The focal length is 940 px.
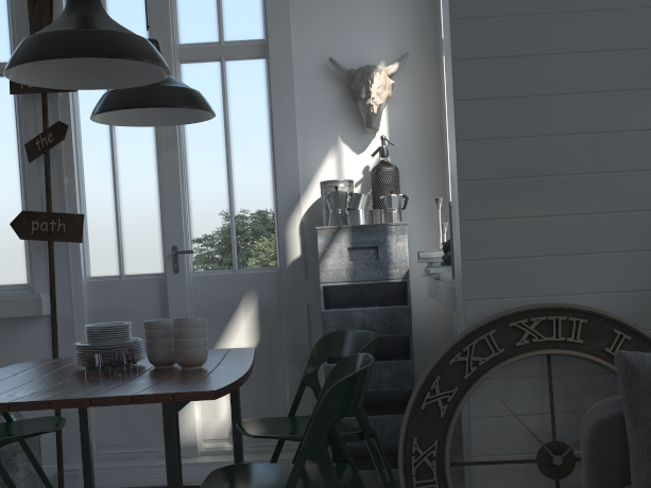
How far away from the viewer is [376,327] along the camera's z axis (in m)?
5.19

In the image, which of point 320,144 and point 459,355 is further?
point 320,144

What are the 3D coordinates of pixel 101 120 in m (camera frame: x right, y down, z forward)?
(-1.20, -0.66, 5.14)

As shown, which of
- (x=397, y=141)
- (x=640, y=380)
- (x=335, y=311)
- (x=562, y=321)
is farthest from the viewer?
(x=397, y=141)

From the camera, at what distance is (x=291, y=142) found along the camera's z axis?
588 centimetres

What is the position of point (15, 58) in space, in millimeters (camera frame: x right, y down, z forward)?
(-1171, -697, 3640)

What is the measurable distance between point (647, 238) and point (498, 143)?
654mm

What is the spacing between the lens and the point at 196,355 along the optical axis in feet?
12.6

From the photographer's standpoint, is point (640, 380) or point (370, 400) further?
point (370, 400)

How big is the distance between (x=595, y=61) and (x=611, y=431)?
138 centimetres

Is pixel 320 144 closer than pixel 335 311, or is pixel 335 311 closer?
pixel 335 311

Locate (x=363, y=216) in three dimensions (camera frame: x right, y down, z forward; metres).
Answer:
(0.22, -0.15, 5.45)

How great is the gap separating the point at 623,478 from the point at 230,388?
4.48 ft

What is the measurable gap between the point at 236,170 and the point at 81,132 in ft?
3.29

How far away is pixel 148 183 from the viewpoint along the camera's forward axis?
19.6 ft

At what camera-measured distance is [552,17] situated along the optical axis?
11.5 ft

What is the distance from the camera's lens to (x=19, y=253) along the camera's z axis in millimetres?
6012

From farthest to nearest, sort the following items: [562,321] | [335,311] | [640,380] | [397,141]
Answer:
[397,141]
[335,311]
[562,321]
[640,380]

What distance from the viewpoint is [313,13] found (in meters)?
5.90

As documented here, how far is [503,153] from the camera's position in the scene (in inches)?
138

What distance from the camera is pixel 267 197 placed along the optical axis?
235 inches

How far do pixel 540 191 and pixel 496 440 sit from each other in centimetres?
95

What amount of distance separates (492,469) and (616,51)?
1.62 metres
